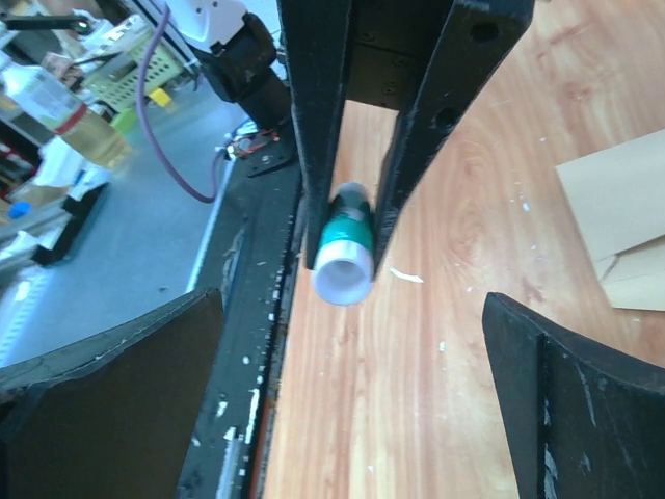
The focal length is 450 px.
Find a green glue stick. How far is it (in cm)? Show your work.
Pixel: (344, 260)
Opposite edges: (320, 243), (372, 243)
Size in pixels = 372 − 320 = 52 px
Actual size ≈ 1.8 cm
Depth = focal length × actual size ÷ size in pixels = 450 × 1.8 ÷ 52 = 15.6 cm
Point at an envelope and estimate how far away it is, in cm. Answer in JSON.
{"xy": [646, 189], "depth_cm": 29.7}
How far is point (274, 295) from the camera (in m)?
0.419
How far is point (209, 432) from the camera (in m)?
0.363
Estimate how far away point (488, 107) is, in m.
0.424
